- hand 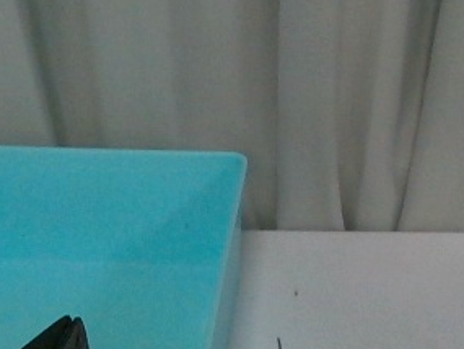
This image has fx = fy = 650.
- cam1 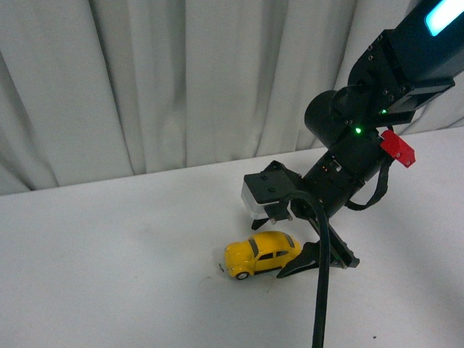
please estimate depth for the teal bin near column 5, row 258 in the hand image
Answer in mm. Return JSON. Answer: {"value_mm": 545}
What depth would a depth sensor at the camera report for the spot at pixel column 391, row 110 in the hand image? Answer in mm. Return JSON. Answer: {"value_mm": 497}
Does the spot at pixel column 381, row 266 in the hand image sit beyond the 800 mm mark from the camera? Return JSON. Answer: {"value": false}
